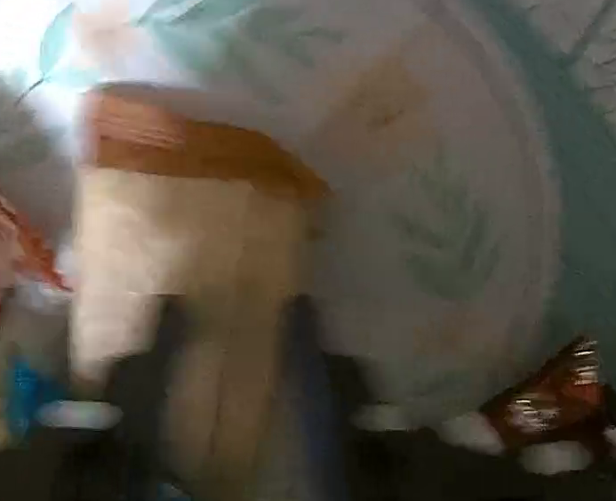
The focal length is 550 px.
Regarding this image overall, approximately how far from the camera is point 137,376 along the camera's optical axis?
0.09 m

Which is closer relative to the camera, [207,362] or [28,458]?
[28,458]

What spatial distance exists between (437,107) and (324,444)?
0.299 feet

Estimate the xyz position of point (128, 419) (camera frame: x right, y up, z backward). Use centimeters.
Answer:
(-2.7, -2.7, -8.1)

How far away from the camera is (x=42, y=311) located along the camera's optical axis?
13.5cm

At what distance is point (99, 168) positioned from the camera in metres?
0.12

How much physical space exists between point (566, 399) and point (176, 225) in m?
0.11

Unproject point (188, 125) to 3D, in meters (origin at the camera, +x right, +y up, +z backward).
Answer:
(-0.028, 0.029, -0.124)

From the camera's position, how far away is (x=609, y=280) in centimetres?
15.9

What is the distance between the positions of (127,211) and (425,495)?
8.5 centimetres

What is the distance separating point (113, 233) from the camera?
0.384ft

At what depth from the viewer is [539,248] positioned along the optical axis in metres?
0.15

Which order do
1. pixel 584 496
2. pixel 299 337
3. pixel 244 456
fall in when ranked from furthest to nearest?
1. pixel 244 456
2. pixel 299 337
3. pixel 584 496

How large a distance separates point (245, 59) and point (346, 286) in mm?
66

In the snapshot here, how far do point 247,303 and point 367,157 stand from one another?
0.05 meters

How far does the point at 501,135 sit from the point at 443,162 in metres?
0.02

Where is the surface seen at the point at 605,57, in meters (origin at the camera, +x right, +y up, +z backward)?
(0.089, 0.052, -0.136)

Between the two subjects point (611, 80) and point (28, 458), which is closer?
point (28, 458)

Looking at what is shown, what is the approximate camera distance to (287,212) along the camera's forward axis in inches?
4.91

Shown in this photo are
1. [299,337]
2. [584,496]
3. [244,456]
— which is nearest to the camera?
[584,496]

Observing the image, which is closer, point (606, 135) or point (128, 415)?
point (128, 415)

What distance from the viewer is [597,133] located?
0.470 ft

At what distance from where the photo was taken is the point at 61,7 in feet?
0.39
